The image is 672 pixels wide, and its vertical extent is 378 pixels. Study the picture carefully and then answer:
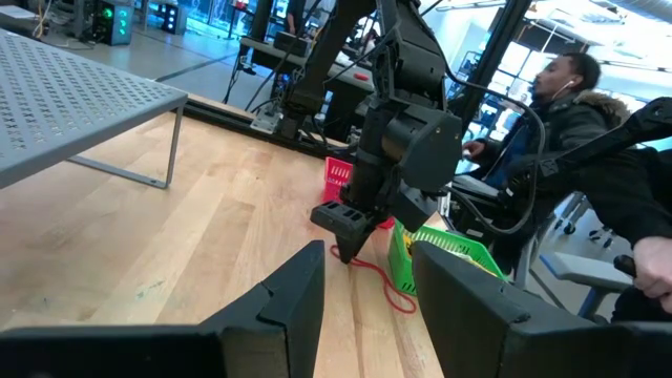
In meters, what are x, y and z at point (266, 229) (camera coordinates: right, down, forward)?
(-0.099, 0.051, 0.464)

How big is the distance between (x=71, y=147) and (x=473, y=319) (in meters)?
0.276

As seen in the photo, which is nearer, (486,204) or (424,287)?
(424,287)

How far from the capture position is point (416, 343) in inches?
14.64

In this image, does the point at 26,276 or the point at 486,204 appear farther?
the point at 486,204

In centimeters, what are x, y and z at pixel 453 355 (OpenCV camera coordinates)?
(2.7, 3.8, 7.9)

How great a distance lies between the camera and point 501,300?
0.067 m

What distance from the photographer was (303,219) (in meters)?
0.520

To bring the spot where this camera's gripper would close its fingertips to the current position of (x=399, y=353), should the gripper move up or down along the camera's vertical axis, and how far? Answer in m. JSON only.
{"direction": "down", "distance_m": 0.148}

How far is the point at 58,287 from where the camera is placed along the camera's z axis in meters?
0.284

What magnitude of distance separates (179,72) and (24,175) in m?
3.915

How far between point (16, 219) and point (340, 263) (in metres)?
0.349

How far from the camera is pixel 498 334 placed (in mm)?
61

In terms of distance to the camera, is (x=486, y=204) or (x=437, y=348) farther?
(x=486, y=204)

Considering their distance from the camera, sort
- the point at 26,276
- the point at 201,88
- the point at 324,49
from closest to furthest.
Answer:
1. the point at 26,276
2. the point at 324,49
3. the point at 201,88

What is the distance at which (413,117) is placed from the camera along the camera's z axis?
1.114ft

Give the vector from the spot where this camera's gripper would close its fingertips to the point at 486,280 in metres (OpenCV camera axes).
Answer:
(0.023, 0.001, -0.034)

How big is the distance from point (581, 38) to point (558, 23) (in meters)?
0.331

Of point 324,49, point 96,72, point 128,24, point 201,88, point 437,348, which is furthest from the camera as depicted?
point 128,24

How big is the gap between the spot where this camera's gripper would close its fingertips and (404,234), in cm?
40.7

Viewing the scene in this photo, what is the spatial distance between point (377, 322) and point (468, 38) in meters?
3.454

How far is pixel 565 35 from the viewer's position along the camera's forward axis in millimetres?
4070

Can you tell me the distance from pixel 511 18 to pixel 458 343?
76.3cm

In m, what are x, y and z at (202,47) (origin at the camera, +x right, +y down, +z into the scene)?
(-1.841, -1.943, 4.544)

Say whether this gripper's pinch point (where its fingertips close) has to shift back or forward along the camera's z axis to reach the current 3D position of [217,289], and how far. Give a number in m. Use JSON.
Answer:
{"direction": "forward", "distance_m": 0.233}

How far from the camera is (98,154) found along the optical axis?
47.7cm

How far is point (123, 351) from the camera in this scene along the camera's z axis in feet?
0.116
